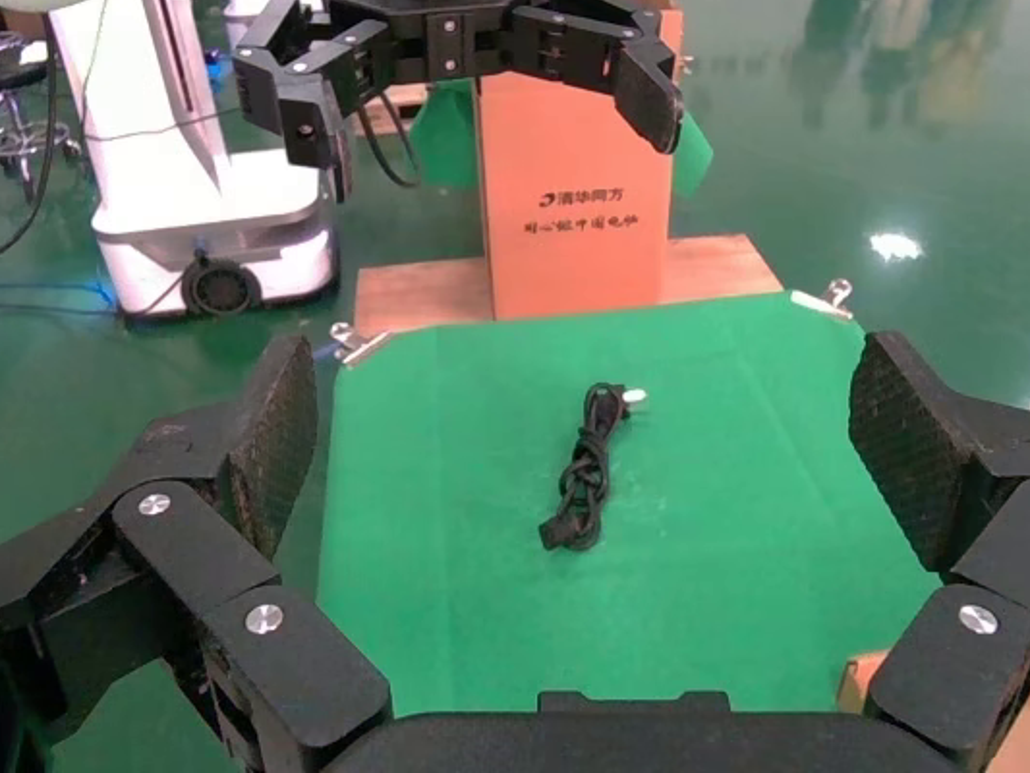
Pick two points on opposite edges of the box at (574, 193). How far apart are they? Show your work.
Physical span ≈ 38.6 cm
Edges: (483, 197), (670, 189)
Span in the image = √((670 − 483)² + (197 − 189)²) = 187 px
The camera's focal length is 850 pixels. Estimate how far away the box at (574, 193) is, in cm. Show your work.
Depth = focal length × physical span ÷ span in the image = 850 × 38.6 ÷ 187 = 175.5 cm
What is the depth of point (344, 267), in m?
2.294
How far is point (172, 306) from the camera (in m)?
2.158
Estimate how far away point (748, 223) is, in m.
2.346
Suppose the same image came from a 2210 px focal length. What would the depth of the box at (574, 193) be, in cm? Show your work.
Depth = focal length × physical span ÷ span in the image = 2210 × 38.6 ÷ 187 = 456.2 cm
